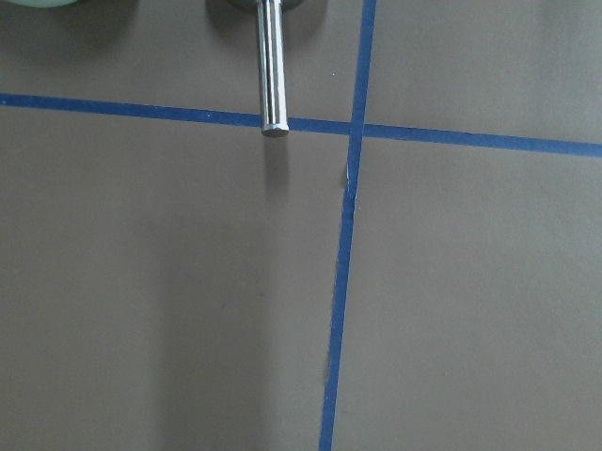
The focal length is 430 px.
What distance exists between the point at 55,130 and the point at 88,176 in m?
0.046

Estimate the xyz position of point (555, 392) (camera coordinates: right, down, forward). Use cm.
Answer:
(20.0, 13.3, 34.3)

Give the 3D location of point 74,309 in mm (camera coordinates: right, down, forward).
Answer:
(-186, 70, 355)

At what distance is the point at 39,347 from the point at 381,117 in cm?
33.5

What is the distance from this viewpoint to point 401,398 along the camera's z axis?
34.7 cm

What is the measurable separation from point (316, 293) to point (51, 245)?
0.220 metres

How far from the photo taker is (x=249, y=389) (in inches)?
13.83

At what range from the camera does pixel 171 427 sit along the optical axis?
1.162ft

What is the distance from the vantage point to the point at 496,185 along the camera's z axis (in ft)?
1.121

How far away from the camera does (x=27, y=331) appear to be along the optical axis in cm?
35.7

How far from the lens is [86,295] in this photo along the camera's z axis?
355mm

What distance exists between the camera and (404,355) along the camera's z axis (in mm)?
347

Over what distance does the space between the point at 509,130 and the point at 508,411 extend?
22.2 centimetres

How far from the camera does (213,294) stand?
35.1cm

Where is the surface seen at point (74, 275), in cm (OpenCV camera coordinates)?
(-18.6, 4.2, 35.5)

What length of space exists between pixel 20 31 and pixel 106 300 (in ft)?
0.757

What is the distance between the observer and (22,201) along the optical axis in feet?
1.165

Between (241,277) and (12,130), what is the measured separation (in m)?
0.223
